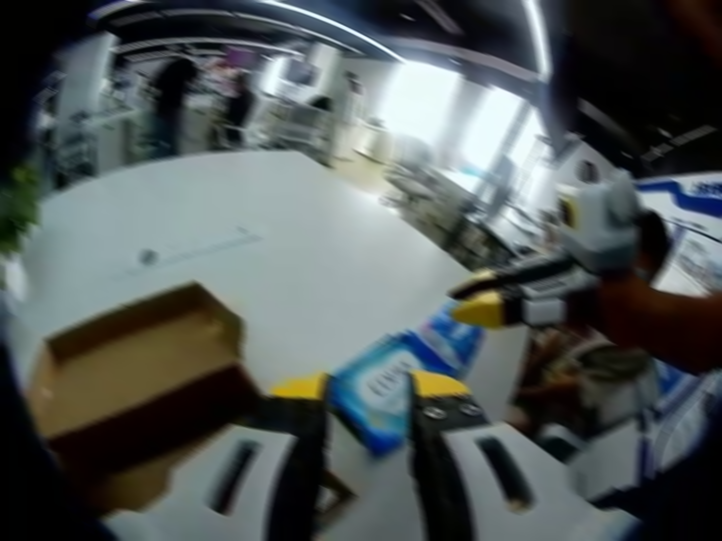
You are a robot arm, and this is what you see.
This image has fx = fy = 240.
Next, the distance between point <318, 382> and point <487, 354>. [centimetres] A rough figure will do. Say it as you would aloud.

forty-two centimetres

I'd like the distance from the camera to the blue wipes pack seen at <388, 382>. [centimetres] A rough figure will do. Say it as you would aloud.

twenty-seven centimetres

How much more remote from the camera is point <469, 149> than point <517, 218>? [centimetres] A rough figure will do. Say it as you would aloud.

two hundred thirty-six centimetres

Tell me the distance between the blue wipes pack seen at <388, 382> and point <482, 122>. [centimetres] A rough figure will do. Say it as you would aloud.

four hundred eighty-four centimetres

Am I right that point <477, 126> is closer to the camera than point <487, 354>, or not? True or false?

false

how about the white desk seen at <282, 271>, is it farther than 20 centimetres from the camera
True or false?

true

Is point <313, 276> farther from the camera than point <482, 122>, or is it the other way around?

point <482, 122>

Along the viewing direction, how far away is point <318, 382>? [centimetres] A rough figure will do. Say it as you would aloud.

ten centimetres

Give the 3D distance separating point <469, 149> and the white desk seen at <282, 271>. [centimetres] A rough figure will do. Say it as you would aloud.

four hundred fifty-six centimetres

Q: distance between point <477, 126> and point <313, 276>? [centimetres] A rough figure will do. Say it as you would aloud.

four hundred sixty-eight centimetres

